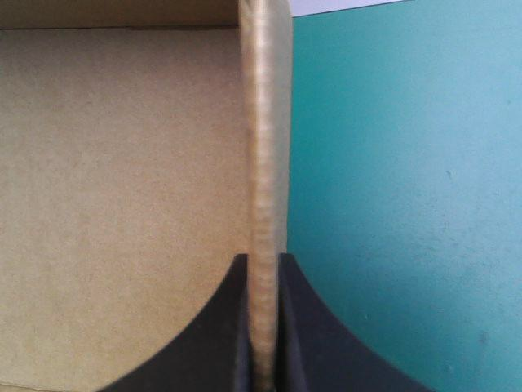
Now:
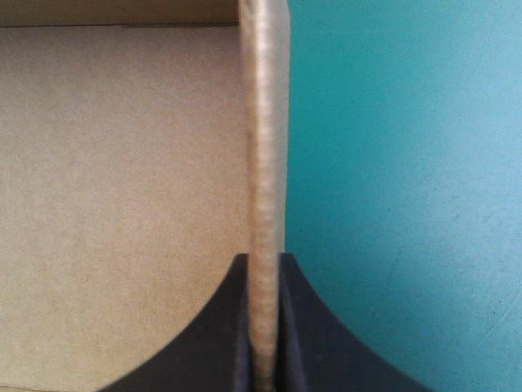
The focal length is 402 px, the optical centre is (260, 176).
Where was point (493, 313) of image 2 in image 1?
[357, 255]
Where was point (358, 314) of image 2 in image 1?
hidden
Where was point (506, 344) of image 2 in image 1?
[367, 277]
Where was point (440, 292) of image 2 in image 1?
[321, 247]
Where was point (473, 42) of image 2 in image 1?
[335, 54]
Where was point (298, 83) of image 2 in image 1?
hidden
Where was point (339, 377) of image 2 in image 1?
on the gripper
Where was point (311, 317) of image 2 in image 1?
on the gripper
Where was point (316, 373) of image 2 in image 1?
on the gripper
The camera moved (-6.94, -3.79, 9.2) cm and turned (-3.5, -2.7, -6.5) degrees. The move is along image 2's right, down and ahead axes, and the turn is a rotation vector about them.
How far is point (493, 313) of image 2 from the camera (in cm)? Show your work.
Same point in image 1: (357, 255)
Lens distortion: small
Without the rotation = (357, 255) rotated by (3.5, 2.7, 6.5) degrees = (368, 242)
Parallax in x = 368 - 493 = -125 px
Pixels from centre = 368 - 260 = 108 px
Depth = (focal length * move right - pixels from centre * move ahead) / parallax = (402 * (-6.94) - 108 * 9.2) / (-125) = (-2789.88 - 993.6) / (-125) = -3783.48 / (-125) = 30.3 cm
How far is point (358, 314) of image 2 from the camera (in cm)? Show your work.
Same point in image 1: hidden, so can't triangulate
Depth by eye ≈ 35.1 cm
